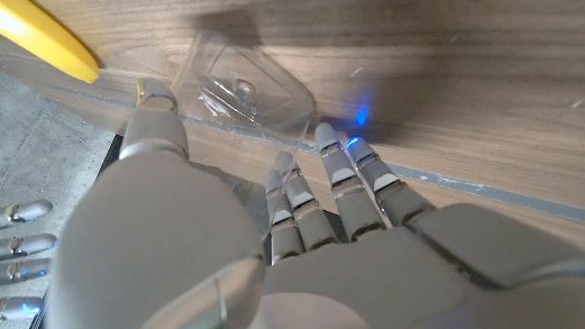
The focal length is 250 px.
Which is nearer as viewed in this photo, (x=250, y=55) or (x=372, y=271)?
(x=372, y=271)

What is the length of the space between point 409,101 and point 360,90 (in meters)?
0.024

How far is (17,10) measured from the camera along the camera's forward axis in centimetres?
17.7

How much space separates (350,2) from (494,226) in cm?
8.3

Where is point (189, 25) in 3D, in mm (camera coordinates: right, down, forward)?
(-58, -71, 140)

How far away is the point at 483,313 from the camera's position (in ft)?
0.174

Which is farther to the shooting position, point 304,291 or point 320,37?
point 320,37

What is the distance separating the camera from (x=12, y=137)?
563 millimetres

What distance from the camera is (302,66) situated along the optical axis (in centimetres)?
13.9

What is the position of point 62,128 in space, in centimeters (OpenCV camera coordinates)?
(-63.0, -9.0, 63.6)

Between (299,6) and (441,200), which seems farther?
(441,200)

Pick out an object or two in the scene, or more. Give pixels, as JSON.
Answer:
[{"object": "clear jar", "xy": [240, 85]}]

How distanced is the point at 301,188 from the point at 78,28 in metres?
0.211

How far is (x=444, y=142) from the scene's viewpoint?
153 mm

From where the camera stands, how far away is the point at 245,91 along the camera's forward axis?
134 millimetres

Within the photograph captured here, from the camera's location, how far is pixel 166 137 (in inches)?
3.31

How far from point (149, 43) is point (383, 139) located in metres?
0.169

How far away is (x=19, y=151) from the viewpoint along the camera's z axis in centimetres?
57.7
